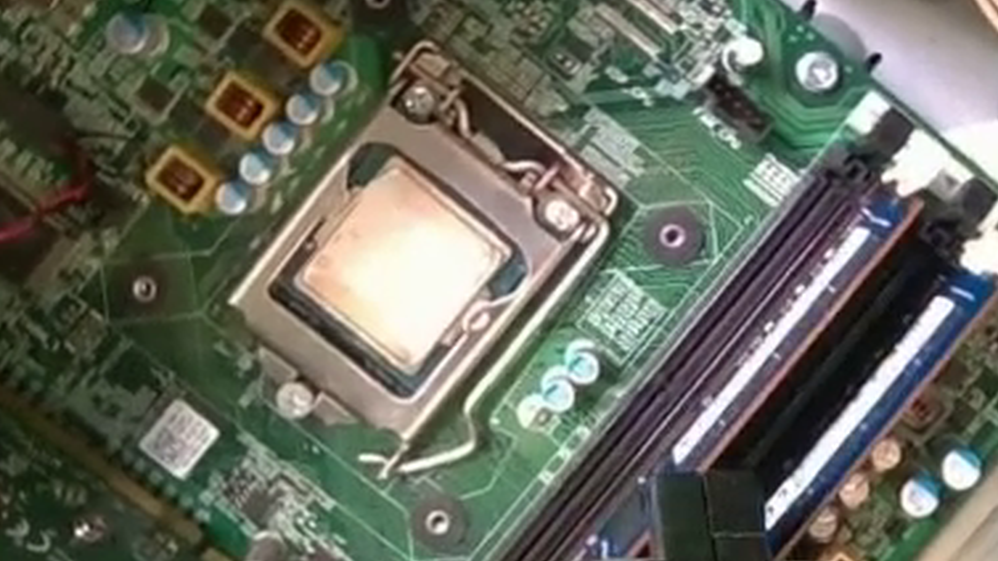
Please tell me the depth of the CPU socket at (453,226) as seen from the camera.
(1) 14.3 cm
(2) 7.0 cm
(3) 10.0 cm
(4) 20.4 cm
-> 4
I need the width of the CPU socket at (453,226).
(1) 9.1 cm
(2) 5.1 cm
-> 2
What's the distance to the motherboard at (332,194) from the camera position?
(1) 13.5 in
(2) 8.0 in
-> 2
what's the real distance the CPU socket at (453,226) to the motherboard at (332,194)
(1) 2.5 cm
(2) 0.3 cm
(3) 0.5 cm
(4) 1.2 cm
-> 1
